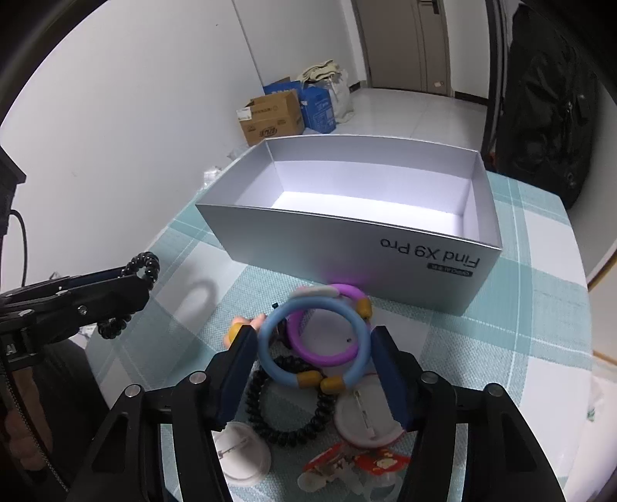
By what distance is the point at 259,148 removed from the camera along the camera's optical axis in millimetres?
188

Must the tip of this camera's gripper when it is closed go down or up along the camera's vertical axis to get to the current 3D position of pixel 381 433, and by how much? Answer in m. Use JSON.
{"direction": "down", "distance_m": 0.046}

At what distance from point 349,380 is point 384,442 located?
4.0cm

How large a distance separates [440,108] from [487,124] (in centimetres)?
105.2

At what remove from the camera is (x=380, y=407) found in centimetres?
10.5

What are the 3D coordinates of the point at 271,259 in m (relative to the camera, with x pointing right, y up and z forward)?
(-0.030, 0.006, 0.161)

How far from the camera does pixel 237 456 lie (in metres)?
0.10

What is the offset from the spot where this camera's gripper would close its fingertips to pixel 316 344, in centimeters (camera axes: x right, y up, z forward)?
(0.0, -0.8, 0.7)

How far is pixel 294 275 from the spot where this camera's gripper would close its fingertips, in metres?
0.05

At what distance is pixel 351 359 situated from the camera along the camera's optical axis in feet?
0.40

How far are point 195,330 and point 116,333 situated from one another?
0.07 m

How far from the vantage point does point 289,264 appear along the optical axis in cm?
15.7

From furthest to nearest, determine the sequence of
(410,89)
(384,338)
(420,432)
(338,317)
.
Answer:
(410,89)
(338,317)
(384,338)
(420,432)

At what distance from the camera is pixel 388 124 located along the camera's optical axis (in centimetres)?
122.0

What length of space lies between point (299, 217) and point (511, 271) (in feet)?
0.51

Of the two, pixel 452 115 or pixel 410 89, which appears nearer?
pixel 452 115

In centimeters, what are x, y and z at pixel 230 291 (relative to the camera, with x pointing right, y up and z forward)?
(-6.4, -1.8, 17.3)

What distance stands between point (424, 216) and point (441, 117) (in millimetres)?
1641

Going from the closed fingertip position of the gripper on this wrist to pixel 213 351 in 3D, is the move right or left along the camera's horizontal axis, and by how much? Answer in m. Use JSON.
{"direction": "left", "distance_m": 0.070}

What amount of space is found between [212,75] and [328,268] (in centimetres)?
116.4

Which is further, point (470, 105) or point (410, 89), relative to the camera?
point (410, 89)

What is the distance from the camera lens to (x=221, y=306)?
0.547 ft

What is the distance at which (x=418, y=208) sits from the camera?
0.18 m

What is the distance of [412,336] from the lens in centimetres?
12.6

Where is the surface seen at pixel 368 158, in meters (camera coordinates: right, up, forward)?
(0.042, 0.086, 0.170)

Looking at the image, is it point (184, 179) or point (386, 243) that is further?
point (184, 179)

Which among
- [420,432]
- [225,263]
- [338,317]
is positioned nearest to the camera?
[420,432]
